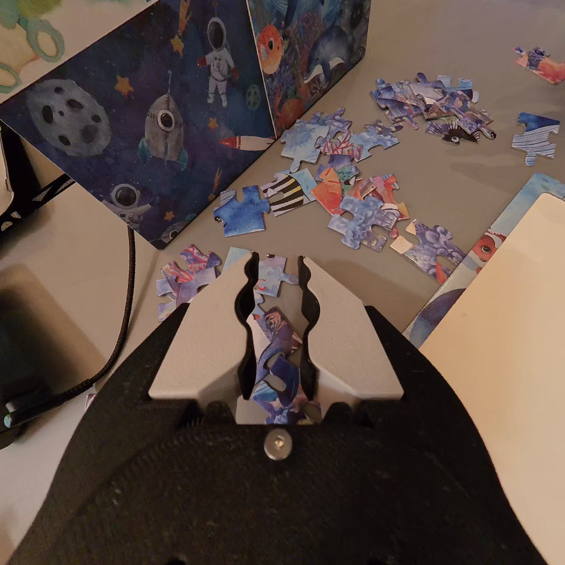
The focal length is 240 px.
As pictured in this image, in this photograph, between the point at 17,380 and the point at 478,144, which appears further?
the point at 478,144

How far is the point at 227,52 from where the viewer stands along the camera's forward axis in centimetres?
15.4

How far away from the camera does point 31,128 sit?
108mm

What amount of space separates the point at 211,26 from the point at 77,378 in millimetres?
243

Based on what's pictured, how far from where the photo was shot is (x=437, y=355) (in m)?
0.159

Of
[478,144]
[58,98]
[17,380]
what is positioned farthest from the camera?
[478,144]

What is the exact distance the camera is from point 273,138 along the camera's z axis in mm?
224

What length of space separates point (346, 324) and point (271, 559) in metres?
0.062

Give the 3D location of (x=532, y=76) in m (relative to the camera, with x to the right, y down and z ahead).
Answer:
(0.250, -0.206, 0.237)

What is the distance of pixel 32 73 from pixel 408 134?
10.29 inches

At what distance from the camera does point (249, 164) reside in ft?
0.716

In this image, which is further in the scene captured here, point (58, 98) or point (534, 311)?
point (534, 311)

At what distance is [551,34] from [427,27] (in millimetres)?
128

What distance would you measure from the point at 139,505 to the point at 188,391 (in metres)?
0.024

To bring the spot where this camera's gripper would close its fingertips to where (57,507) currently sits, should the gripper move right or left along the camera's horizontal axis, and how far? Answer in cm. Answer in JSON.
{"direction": "left", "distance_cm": 4.2}

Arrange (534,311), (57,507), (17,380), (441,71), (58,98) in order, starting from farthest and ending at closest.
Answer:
(441,71)
(534,311)
(17,380)
(58,98)
(57,507)

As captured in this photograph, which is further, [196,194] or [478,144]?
[478,144]

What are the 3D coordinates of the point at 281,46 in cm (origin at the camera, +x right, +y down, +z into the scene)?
(-0.1, -17.9, 18.0)

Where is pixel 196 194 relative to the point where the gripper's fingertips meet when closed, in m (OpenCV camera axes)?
(-0.070, -0.057, 0.040)

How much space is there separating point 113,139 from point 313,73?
187 millimetres

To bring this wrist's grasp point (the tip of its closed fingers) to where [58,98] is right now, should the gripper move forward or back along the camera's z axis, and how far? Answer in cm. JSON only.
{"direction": "back", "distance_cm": 4.3}

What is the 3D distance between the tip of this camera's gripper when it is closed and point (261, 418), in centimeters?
10.3

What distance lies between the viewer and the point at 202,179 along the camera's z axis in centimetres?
18.9

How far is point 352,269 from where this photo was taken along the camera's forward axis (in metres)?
0.183

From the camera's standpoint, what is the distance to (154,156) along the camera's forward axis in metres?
0.154

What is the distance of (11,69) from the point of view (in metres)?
0.096

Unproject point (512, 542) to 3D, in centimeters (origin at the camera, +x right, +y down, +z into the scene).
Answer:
(4.0, 4.5, 4.1)
